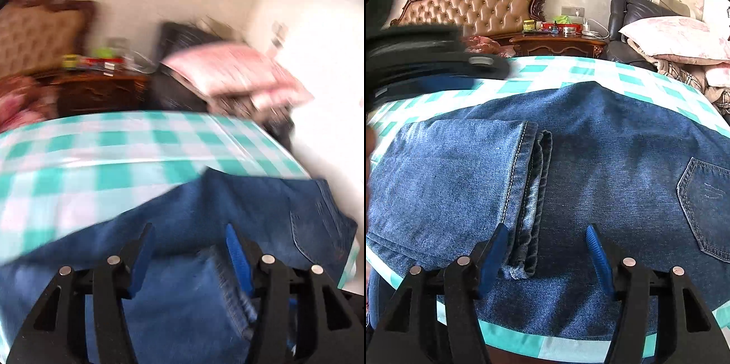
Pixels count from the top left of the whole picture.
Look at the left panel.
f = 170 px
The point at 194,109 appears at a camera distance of 0.60m.
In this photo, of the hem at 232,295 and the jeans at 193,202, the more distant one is the jeans.
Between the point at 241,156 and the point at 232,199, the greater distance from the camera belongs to the point at 241,156.
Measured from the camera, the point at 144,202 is 0.21m away.
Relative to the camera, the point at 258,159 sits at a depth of 0.36m.
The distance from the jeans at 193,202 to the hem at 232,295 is 0.12m.
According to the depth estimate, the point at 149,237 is 0.10m from the camera.
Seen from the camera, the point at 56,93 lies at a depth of 0.66m.
